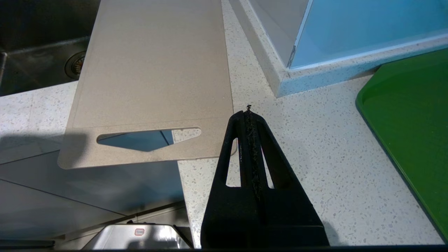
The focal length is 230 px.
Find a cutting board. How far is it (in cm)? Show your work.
Location: (154, 82)
Endpoints: (78, 84), (229, 84)
Size in pixels = 229 - 78 = 151 px
Actual size ≈ 26.0 cm
Depth = focal length × actual size / size in pixels = 230 × 26.0 / 151 = 39.6 cm
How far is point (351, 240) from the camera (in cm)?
26.9
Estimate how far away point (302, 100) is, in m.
0.361
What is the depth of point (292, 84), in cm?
34.4
